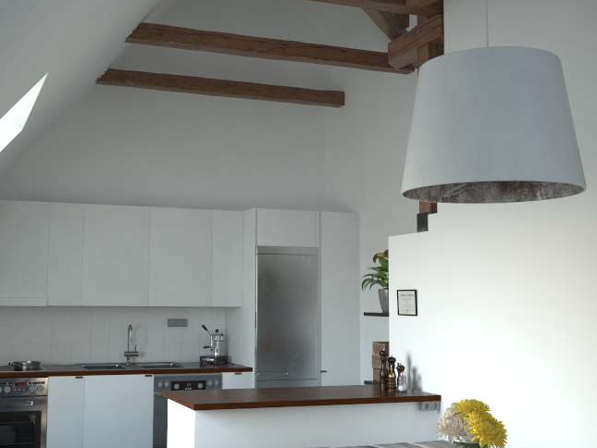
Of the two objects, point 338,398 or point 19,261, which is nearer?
point 338,398

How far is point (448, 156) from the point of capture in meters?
3.03

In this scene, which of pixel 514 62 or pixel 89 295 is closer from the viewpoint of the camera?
pixel 514 62

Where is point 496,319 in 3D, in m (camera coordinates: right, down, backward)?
(1.17, 0.57, -4.94)

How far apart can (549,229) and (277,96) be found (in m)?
4.04

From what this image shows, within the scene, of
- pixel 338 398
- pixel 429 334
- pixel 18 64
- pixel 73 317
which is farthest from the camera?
pixel 73 317

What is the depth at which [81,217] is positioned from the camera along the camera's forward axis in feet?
23.5

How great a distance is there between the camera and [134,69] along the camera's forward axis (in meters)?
7.94

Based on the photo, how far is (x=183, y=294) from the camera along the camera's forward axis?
7480 millimetres

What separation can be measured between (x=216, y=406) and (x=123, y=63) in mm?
4240

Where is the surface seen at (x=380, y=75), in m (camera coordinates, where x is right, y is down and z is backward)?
(0.76, -1.38, -7.67)

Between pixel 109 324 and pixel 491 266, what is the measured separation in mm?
3993

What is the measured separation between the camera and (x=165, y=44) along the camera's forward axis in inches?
249

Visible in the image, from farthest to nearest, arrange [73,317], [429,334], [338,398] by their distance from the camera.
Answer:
[73,317]
[429,334]
[338,398]

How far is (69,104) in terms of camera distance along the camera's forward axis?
7.00 m

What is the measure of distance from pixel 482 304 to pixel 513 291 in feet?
0.98

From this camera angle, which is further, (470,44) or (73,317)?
(73,317)

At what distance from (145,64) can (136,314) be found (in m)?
2.45

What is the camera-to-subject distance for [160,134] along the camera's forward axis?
26.2 ft

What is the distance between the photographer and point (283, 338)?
24.6 feet

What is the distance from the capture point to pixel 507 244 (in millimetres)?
4873

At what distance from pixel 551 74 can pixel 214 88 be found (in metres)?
5.05

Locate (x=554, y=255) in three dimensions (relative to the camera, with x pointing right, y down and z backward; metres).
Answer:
(1.37, 0.17, -4.51)
